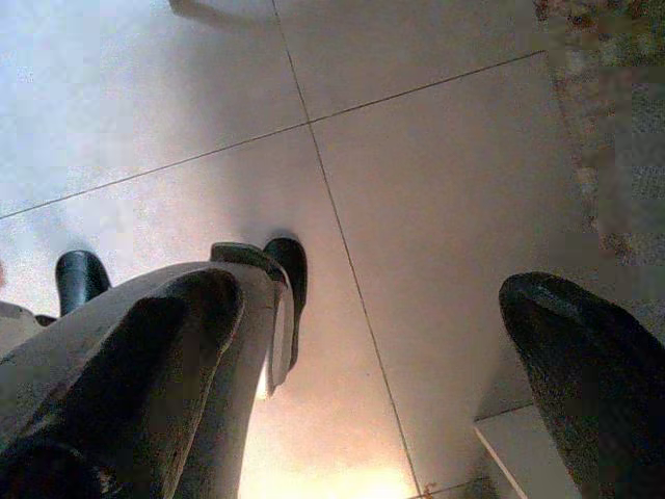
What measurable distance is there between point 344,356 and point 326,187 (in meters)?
0.25

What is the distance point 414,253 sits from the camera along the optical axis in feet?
2.04

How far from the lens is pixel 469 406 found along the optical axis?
0.64 meters

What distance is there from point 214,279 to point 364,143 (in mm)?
543

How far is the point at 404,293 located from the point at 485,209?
174mm

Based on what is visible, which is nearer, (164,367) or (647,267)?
(164,367)

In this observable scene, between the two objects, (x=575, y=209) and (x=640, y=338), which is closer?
(x=640, y=338)

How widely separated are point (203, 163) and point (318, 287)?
9.71 inches

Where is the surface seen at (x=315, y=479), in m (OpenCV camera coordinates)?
(-0.025, 0.362, 0.647)

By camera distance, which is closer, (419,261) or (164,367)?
(164,367)

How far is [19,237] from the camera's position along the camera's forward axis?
0.61 m

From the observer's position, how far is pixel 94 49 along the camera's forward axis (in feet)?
1.97

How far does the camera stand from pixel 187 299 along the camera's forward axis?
3.11 inches

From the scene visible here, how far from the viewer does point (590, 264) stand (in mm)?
638

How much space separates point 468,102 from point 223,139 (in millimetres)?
361

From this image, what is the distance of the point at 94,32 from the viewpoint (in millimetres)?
599

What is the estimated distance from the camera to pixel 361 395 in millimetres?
638

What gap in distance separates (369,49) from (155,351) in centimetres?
62.1

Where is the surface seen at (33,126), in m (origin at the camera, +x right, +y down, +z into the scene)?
(-0.432, -0.172, 0.608)

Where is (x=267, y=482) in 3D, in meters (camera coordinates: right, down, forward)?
(-0.098, 0.367, 0.646)

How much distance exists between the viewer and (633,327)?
67 millimetres
